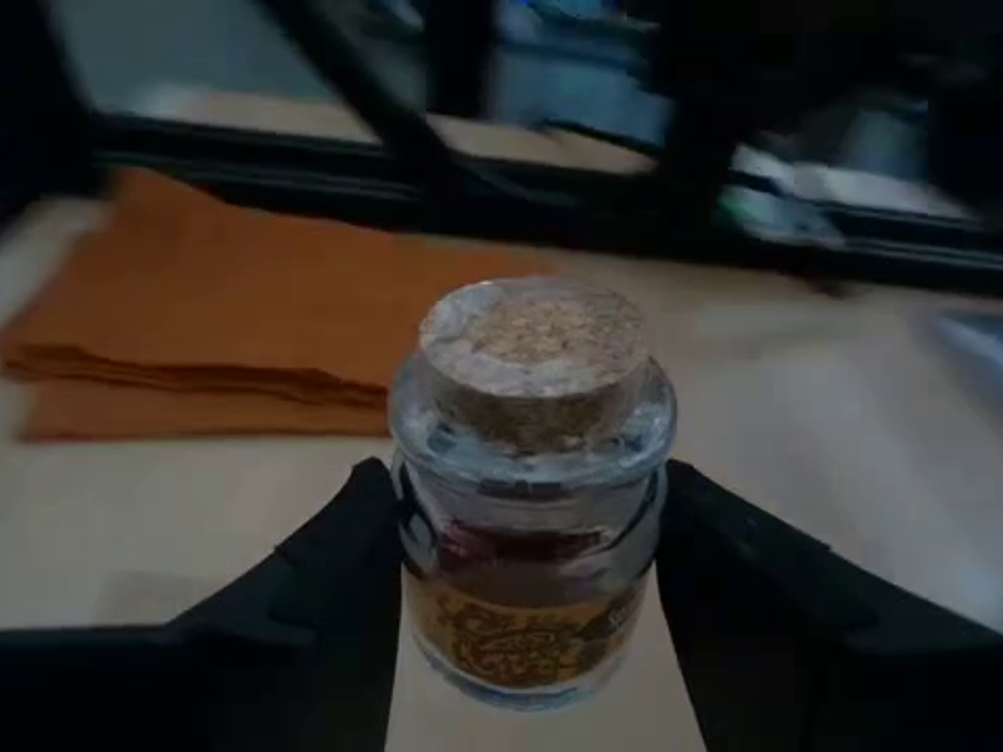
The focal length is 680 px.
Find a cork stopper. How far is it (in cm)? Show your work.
Pixel: (535, 360)
Edge pixels: (429, 365), (644, 365)
Apparent size = 644 - 429 = 215 px
True size ≈ 2.5 cm
Depth = focal length * true size / apparent size = 680 * 2.5 / 215 = 7.9 cm
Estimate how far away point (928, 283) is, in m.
0.410
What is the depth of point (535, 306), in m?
0.092
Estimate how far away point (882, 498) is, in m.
0.271
